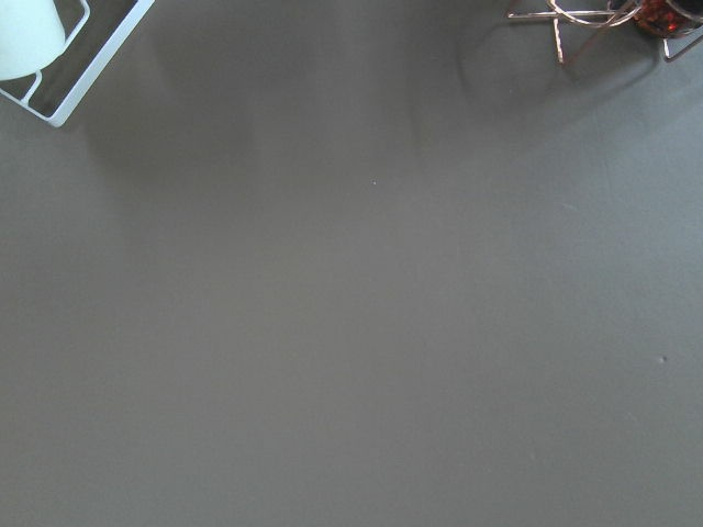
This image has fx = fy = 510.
Could you check if the spot at (445, 267) is closer to the camera than 30 cm?
=> Nope
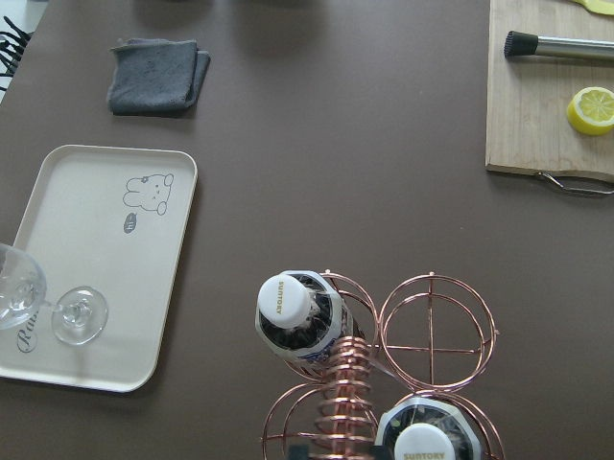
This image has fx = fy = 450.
Could you check if the spot at (24, 343) is closer to the camera than 80 cm?
=> Yep
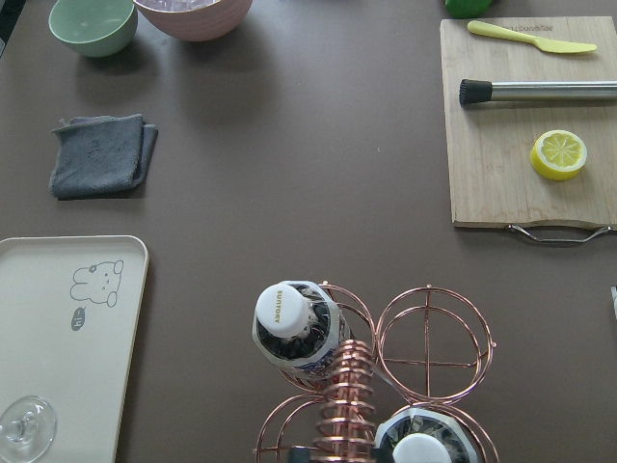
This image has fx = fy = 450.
Could you check if the spot at (13, 199) is closer to the camera than 47 cm?
=> Nope
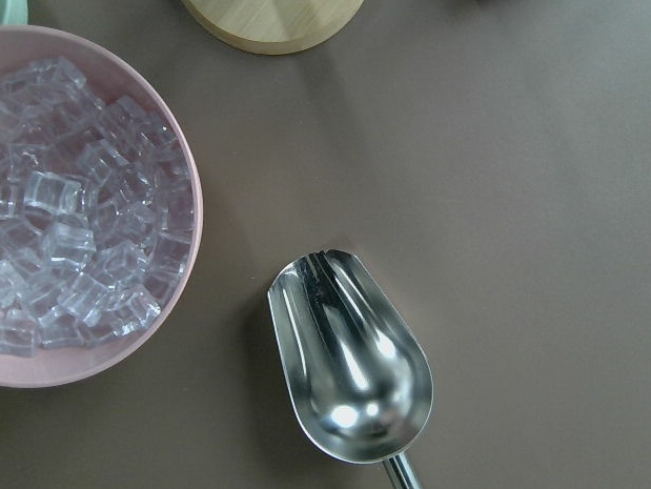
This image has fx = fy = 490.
Could you check if the spot at (35, 45) is closer to the camera than 10 cm?
=> Nope
